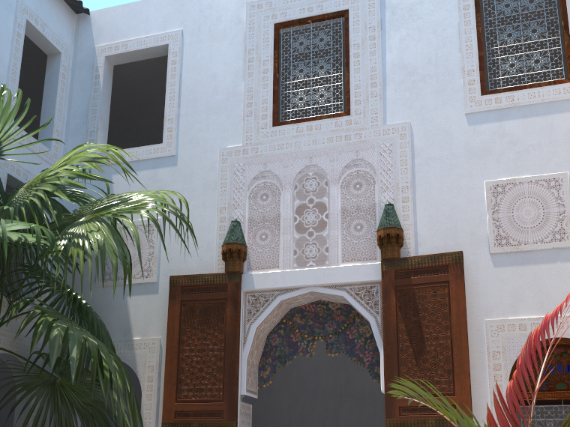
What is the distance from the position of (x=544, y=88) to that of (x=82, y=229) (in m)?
3.37

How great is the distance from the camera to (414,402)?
4250 millimetres

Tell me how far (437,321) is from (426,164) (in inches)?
48.5

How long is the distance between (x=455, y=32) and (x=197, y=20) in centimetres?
227

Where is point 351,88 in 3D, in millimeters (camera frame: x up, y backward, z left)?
(974, -5395, -527)

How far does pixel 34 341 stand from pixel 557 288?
3.30 m

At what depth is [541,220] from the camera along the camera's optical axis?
455cm

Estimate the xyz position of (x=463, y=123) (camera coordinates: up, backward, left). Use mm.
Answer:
(654, -5002, -1321)

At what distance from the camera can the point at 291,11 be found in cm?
585

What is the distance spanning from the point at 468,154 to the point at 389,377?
1739mm

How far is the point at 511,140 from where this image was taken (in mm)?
4838

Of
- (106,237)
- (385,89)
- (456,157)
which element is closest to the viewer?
(106,237)

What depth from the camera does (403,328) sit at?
447 cm

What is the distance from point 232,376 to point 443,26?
315cm

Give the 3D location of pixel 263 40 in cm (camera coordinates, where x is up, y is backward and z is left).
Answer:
(144, -583, 18)

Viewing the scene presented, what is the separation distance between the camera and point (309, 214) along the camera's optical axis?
510cm

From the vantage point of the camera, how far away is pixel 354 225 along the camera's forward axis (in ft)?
16.2

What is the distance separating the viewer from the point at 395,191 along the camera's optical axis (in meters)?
4.96

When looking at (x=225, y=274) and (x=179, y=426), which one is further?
(x=225, y=274)

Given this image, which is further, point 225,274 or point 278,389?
point 278,389

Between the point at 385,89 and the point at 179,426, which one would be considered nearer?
the point at 179,426

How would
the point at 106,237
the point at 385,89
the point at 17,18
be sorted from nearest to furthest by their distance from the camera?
the point at 106,237, the point at 385,89, the point at 17,18

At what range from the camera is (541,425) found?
651cm
